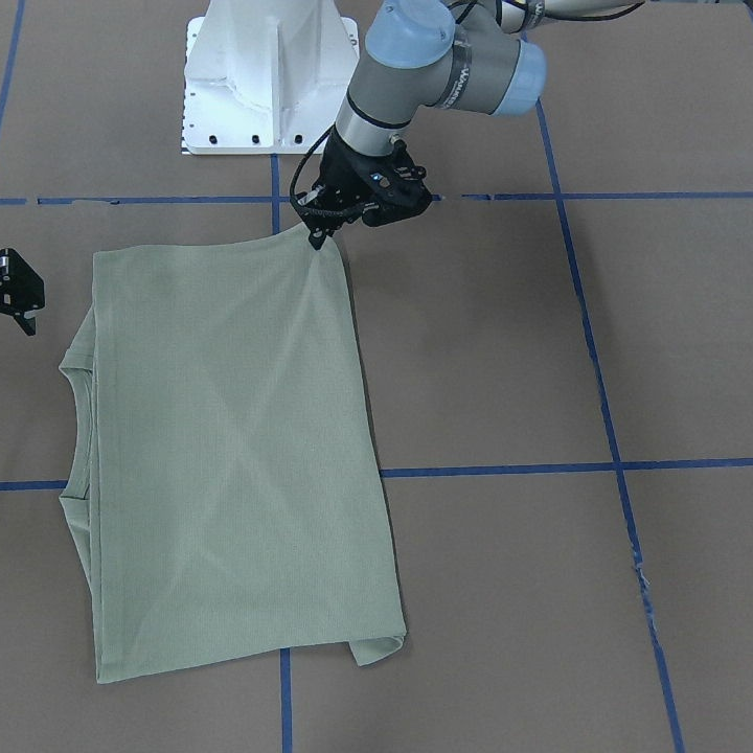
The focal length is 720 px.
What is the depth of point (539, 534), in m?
0.818
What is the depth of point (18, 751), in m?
0.705
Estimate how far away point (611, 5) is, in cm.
82.9
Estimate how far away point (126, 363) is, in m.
0.877
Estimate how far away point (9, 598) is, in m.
0.764
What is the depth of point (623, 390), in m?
0.903
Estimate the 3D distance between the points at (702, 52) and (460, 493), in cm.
85.6
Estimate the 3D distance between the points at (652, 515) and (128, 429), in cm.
61.7
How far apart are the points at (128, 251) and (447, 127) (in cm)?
50.2
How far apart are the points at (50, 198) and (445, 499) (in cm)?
65.6
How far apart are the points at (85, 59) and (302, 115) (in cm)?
35.0
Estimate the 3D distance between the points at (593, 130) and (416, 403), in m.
0.533
